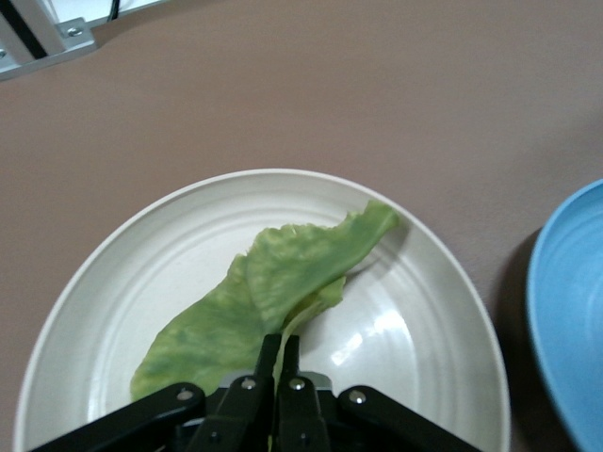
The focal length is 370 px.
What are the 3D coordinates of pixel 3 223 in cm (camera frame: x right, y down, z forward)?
(-17.9, -0.4, 21.5)

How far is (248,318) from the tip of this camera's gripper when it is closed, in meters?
0.027

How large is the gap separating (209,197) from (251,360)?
0.294 ft

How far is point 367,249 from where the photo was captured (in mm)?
180

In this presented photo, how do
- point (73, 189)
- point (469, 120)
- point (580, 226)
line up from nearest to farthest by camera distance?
point (580, 226)
point (73, 189)
point (469, 120)

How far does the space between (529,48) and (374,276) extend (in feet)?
0.820

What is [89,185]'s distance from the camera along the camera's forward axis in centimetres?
22.9

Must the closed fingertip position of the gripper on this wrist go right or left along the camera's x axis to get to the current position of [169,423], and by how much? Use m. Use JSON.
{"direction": "left", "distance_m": 0.027}

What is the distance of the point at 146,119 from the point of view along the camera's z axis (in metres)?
0.258

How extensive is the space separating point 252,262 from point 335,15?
0.838ft

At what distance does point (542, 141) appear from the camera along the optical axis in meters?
0.245

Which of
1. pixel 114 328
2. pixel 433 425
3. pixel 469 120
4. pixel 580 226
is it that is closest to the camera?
pixel 433 425

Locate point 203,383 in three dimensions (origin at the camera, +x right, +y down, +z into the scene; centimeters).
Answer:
(-4.4, 6.7, 15.8)

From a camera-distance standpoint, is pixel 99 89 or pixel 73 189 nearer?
pixel 73 189

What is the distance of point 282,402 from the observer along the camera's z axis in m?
0.106

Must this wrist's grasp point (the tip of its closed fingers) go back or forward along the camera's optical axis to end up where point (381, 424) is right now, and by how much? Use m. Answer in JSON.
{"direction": "back", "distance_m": 0.066}

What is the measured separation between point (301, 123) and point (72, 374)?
0.644 feet

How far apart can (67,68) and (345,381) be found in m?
0.311

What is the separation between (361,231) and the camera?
0.597ft

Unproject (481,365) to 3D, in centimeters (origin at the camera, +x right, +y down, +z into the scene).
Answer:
(7.7, 5.9, 15.6)

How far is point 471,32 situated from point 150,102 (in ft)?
0.878

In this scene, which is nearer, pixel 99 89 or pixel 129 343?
pixel 129 343

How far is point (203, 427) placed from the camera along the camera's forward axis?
0.295 ft

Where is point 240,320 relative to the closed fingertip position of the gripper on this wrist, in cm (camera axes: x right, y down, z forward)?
(-1.9, -2.1, 0.3)

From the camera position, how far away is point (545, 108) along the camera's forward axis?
0.260 metres

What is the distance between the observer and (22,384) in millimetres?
170
